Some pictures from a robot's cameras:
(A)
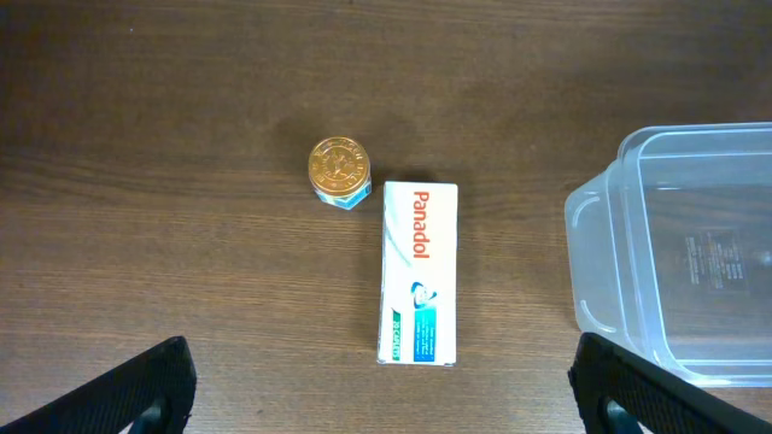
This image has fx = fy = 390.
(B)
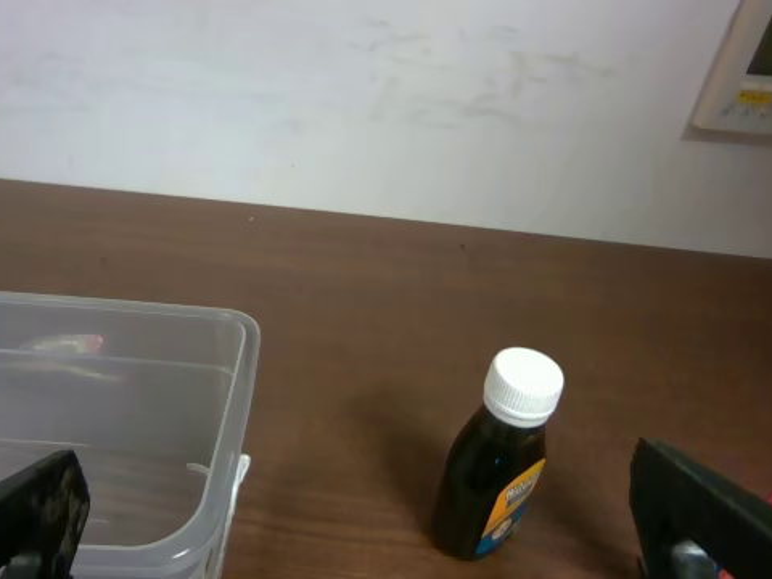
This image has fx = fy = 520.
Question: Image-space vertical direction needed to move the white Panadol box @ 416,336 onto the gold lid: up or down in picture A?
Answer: Up.

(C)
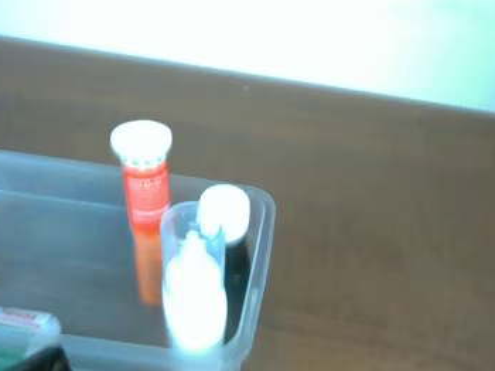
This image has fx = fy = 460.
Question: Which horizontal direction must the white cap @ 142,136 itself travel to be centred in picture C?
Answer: Right.

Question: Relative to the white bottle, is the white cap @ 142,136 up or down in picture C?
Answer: Up.

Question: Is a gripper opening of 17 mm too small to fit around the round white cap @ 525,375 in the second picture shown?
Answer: Yes.

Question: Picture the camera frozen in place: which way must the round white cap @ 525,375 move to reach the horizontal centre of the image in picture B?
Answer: Left.

